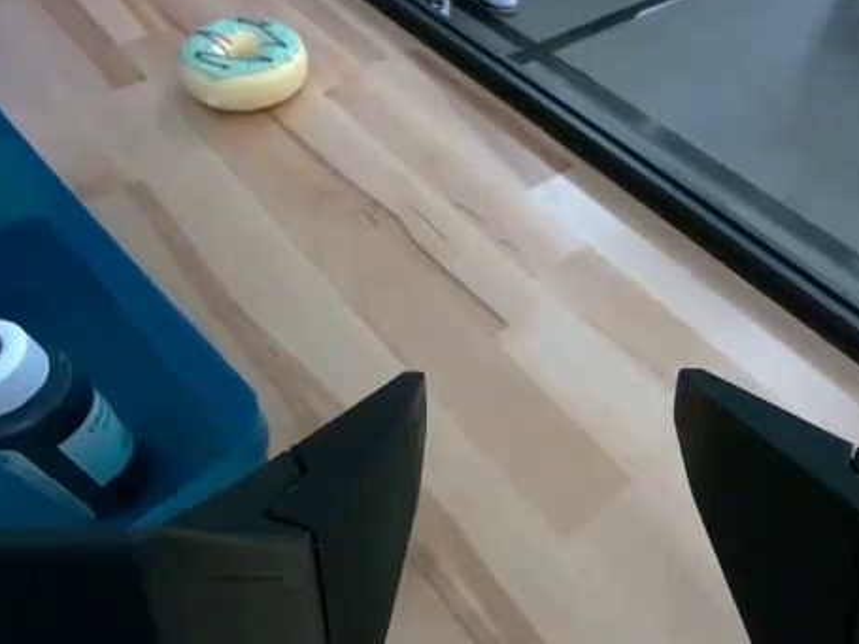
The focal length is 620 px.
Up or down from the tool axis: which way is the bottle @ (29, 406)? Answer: down
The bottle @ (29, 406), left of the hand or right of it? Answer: left
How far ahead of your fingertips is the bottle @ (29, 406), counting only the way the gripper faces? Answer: around 0.067 meters
